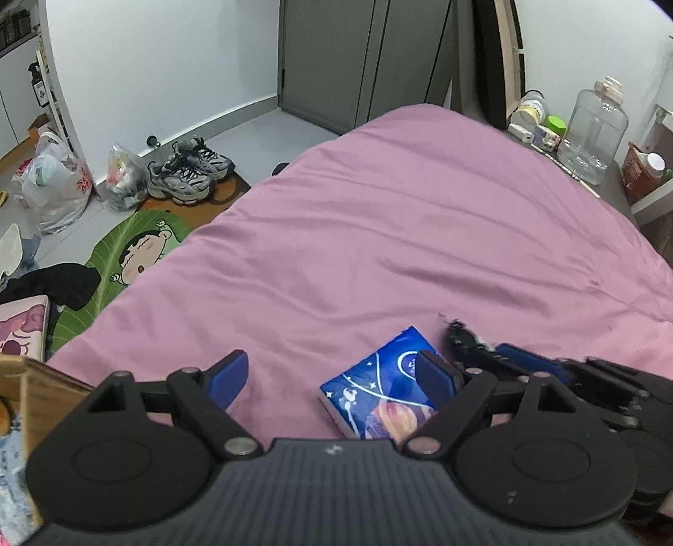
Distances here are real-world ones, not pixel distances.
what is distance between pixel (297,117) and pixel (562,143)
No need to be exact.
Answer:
1158 mm
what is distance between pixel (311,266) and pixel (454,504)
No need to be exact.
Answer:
198 mm
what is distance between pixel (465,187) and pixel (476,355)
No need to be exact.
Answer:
195 mm
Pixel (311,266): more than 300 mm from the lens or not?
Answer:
no
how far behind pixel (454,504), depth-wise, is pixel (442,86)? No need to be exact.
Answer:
801 mm
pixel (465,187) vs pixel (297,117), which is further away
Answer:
pixel (297,117)
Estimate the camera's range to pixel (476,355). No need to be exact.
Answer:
169 mm
